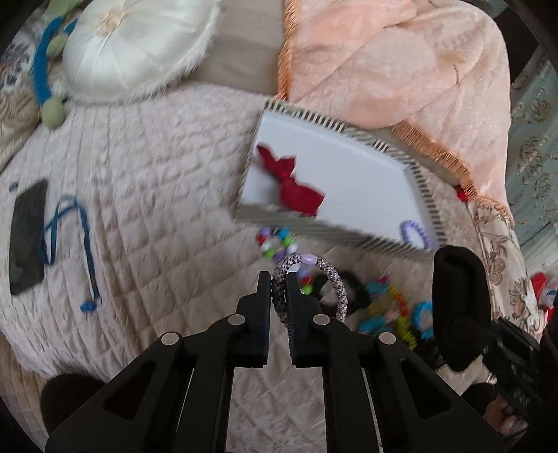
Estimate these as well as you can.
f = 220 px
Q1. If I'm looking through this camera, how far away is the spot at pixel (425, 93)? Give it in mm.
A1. About 318 mm.

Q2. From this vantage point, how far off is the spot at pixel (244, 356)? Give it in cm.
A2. The depth is 7 cm.

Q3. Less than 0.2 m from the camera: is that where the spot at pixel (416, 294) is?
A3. no

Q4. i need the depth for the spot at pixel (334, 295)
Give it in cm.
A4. Roughly 21 cm.

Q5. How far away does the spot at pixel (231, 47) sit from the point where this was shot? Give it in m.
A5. About 0.36 m.

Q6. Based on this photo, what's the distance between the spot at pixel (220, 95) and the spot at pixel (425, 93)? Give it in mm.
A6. Estimated: 449 mm.

